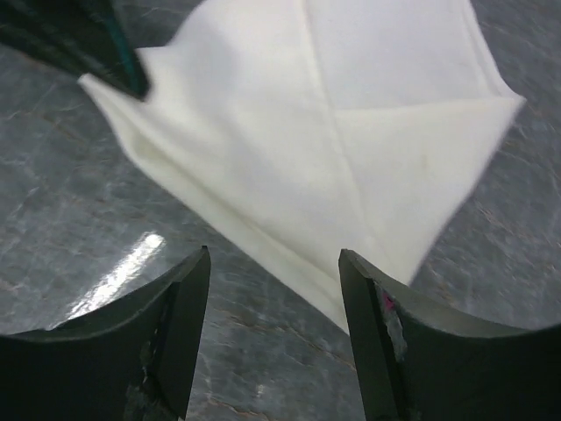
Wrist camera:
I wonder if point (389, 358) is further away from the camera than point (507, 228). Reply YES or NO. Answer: NO.
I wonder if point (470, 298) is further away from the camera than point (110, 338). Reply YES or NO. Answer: YES.
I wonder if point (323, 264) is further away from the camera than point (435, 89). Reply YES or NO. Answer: NO.
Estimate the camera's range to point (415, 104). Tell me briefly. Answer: It's about 26.9 centimeters away.
